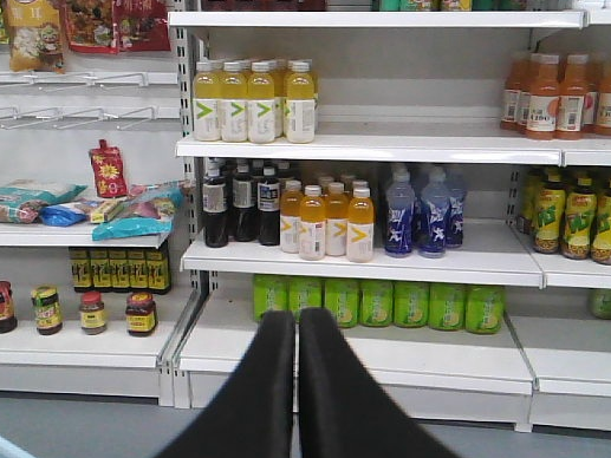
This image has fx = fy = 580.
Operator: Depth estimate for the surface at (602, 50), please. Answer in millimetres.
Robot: 1510 millimetres
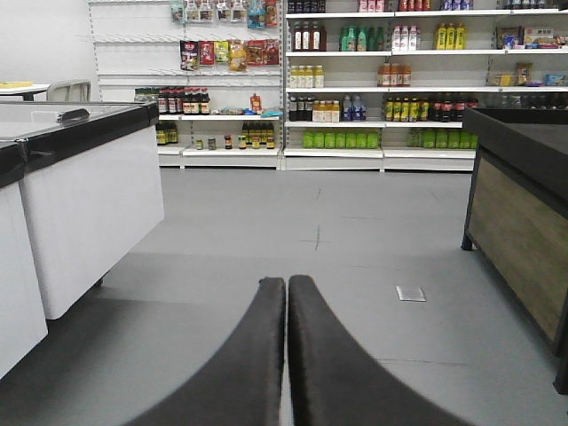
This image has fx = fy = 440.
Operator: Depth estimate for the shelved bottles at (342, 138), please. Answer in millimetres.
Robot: 4025 millimetres
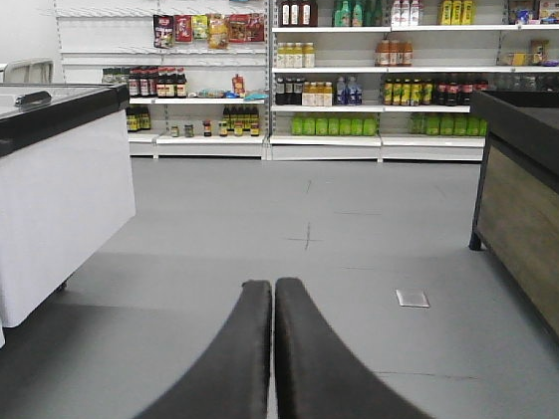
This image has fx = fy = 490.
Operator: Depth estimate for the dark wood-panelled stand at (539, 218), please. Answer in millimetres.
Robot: 1685 millimetres
